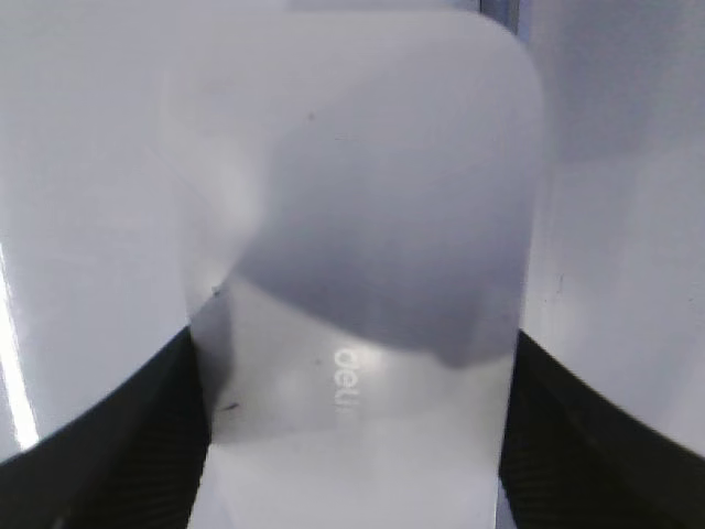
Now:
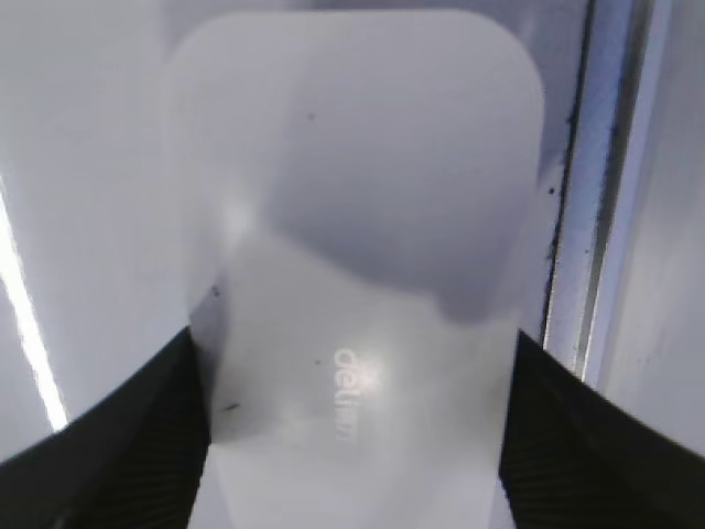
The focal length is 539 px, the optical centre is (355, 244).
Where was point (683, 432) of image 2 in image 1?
[585, 364]
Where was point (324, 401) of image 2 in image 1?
moved
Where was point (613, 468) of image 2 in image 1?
on the gripper
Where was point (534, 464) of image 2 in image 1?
on the gripper
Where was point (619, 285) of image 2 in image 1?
[524, 242]
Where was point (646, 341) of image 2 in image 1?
[547, 286]
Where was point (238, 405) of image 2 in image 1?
moved
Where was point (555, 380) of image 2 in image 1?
on the gripper
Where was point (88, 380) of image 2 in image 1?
[143, 305]
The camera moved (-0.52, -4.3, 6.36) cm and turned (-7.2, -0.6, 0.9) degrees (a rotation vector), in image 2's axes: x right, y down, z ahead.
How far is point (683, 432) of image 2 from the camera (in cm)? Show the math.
Match in image 1: (585, 364)
Lens distortion: small
Without the rotation = (585, 364) rotated by (7.2, 0.6, -0.9) degrees = (588, 291)
Parallax in y = 291 - 432 = -141 px
Pixels from centre = 291 - 244 = 47 px
Depth = (focal length × move down - pixels from centre × move ahead) / parallax = (539 × (-4.3) - 47 × 6.36) / (-141) = (-2317.7 - 298.92) / (-141) = -2616.62 / (-141) = 18.6 cm
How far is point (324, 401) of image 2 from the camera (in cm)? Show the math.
Match in image 1: it moved, so can't triangulate
Estimated depth ≈ 10.7 cm
